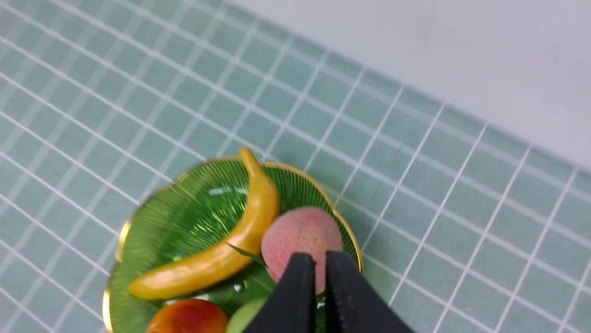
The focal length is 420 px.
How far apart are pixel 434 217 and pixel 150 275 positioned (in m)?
0.292

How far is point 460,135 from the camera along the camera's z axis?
1.436ft

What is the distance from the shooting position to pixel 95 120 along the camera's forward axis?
1.686 ft

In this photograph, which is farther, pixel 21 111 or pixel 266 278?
pixel 21 111

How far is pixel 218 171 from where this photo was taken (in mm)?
441

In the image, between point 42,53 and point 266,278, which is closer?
point 266,278

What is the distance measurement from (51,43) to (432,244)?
53.9 centimetres

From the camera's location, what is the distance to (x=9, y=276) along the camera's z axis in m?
0.478

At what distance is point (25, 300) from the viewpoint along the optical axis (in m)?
0.467

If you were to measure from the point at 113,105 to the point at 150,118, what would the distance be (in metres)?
0.056

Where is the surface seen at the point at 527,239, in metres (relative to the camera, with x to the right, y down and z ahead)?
(0.219, 0.064, 0.413)

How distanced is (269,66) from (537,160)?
0.305 m

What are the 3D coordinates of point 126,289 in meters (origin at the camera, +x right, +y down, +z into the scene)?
(-0.179, 0.117, 0.426)

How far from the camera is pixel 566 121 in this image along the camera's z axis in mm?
363

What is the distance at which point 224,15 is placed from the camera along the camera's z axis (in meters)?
0.515

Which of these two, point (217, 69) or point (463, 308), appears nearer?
point (463, 308)

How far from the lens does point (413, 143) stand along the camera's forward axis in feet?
1.463

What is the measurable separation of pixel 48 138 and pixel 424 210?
1.495ft

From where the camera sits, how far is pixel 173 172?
479 mm

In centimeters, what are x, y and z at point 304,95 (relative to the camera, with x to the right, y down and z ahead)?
(0.0, -8.9, 47.4)

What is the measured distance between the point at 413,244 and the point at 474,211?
0.233 ft
